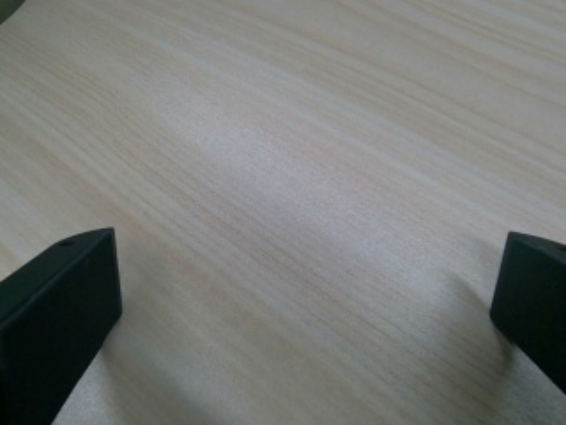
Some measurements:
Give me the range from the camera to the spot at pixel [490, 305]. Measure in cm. About 10.3cm.
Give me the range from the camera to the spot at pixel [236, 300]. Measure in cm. About 10.1cm.
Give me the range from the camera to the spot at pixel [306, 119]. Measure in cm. About 12.8cm.
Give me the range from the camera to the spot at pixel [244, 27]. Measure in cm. About 14.7cm.
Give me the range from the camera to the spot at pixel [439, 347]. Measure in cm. About 9.8cm.
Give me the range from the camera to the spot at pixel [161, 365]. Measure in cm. About 9.3cm.
